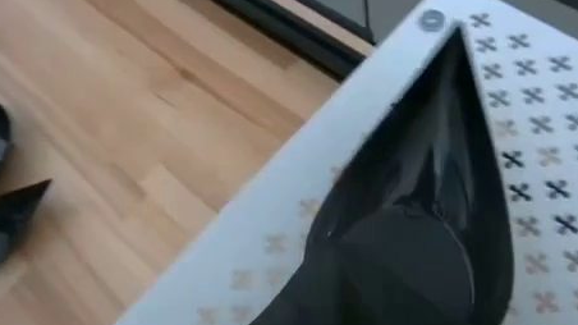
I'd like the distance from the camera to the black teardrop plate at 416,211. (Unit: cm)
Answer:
12 cm
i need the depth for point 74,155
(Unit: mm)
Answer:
335 mm
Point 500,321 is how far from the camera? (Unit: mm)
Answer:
114 mm
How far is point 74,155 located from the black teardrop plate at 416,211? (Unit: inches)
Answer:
12 in
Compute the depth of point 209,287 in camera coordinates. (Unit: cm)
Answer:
13 cm
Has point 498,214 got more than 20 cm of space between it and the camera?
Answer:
No
